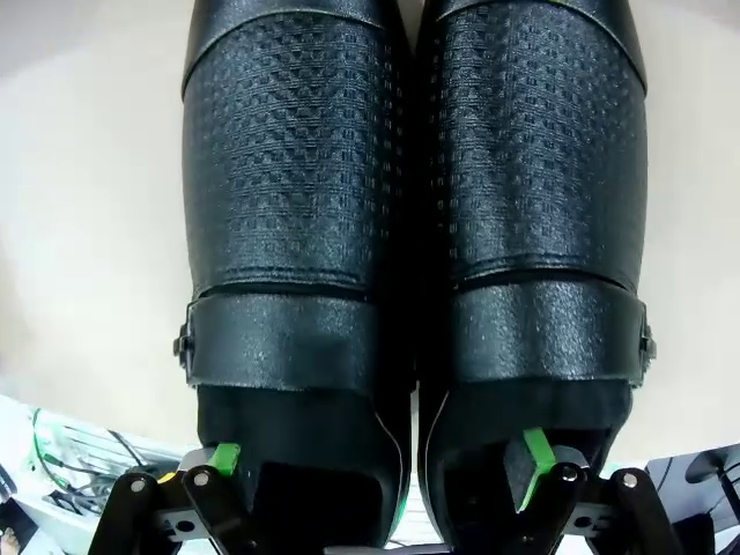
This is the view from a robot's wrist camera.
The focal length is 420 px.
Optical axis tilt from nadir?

About 27 deg.

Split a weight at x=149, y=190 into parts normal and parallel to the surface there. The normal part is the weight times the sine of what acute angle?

About 90 deg.

